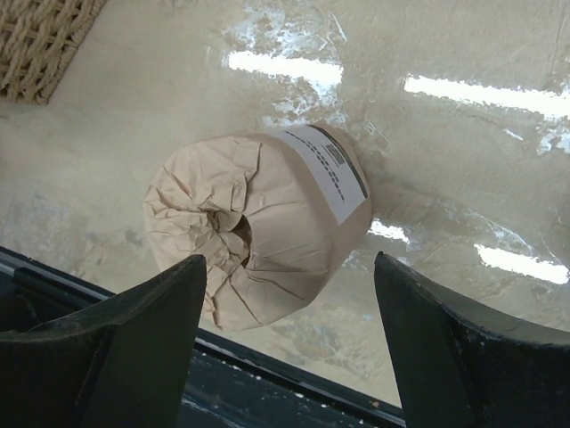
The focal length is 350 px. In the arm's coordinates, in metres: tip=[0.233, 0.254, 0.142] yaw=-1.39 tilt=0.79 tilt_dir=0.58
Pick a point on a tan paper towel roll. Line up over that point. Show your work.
Tan paper towel roll: at (273, 205)
Going straight down, the gripper lands at: (301, 253)
Error right in the image ≈ -0.012 m
Error up in the image ≈ 0.023 m
Image right, in the arm's axes = (cos(yaw), sin(yaw)) = (cos(-1.39), sin(-1.39)) = (0.180, -0.984)
Image up, in the arm's axes = (-sin(yaw), cos(yaw)) = (0.984, 0.180)
Move = error right * image right + error up * image up = -0.012 * (0.180, -0.984) + 0.023 * (0.984, 0.180) = (0.020, 0.016) m
Goal = tip + move = (0.233, 0.254) + (0.020, 0.016) = (0.253, 0.270) m
Distance to move = sqrt(0.020^2 + 0.016^2) = 0.026 m
Lined up before the move (within 0.02 m)? 0.026 >= 0.02, so no
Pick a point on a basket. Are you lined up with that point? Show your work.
Basket: at (42, 31)
Going straight down, the gripper lands at: (301, 253)
Error right in the image ≈ -0.254 m
Error up in the image ≈ 0.151 m
Image right, in the arm's axes = (cos(yaw), sin(yaw)) = (cos(-1.39), sin(-1.39)) = (0.180, -0.984)
Image up, in the arm's axes = (-sin(yaw), cos(yaw)) = (0.984, 0.180)
Move = error right * image right + error up * image up = -0.254 * (0.180, -0.984) + 0.151 * (0.984, 0.180) = (0.103, 0.277) m
Goal = tip + move = (0.233, 0.254) + (0.103, 0.277) = (0.336, 0.531) m
Distance to move = sqrt(0.103^2 + 0.277^2) = 0.296 m
Lined up (within 0.02 m)? 0.296 >= 0.02, so no
